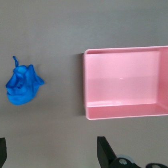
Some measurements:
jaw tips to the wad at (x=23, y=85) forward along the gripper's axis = 421 millimeters
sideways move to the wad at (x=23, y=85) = left: 130 millimeters
